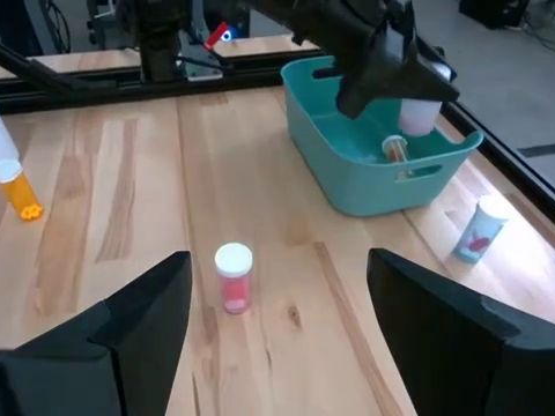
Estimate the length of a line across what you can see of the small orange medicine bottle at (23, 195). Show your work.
Real size ≈ 6.4 cm
Edge pixels: (0, 161), (38, 217)
Apparent size = √((38 - 0)² + (217 - 161)²) = 68 px
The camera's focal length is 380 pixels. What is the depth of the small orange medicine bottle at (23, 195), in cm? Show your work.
Distance = focal length × real size / apparent size = 380 × 6.4 / 68 = 35.8 cm
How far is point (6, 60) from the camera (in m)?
0.460
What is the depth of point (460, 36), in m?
2.729
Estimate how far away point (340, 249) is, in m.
0.339
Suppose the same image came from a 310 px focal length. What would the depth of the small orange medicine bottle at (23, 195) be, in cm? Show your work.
Distance = focal length × real size / apparent size = 310 × 6.4 / 68 = 29.2 cm
